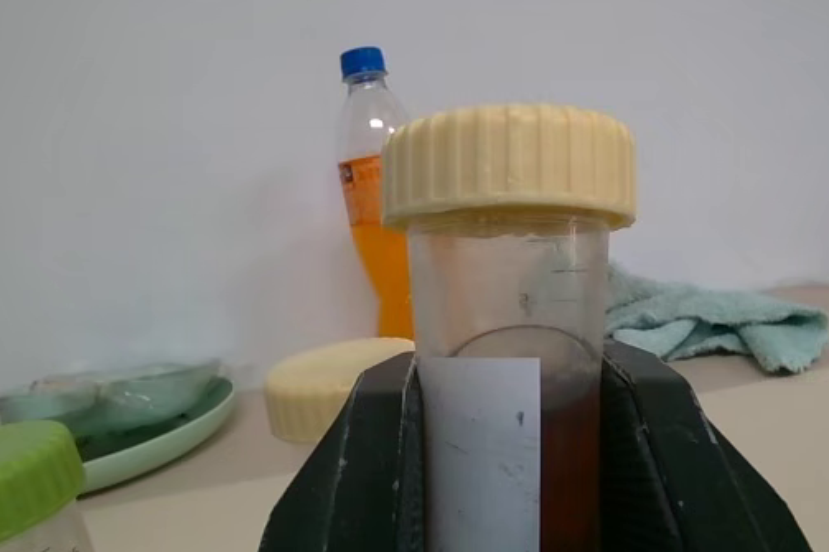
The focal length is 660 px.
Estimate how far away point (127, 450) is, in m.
0.404
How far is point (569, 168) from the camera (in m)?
0.070
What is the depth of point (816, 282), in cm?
60.0
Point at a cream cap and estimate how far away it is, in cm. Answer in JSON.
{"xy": [495, 155], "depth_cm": 7.0}
